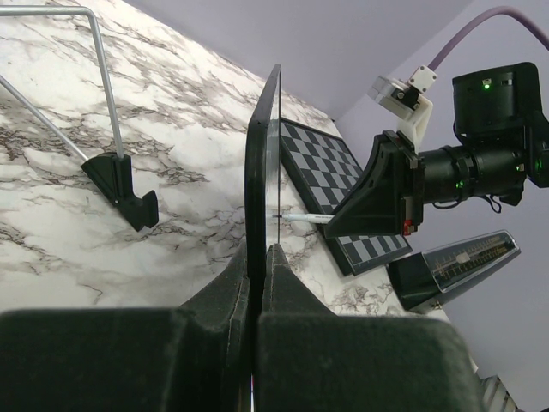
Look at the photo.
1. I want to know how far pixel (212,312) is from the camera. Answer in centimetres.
7.5 cm
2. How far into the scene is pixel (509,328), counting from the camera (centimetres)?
69.6 cm
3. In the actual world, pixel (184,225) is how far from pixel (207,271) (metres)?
0.052 m
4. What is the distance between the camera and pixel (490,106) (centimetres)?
32.2 cm
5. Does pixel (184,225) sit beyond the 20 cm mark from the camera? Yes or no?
yes
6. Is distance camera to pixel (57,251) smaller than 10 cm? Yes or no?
no
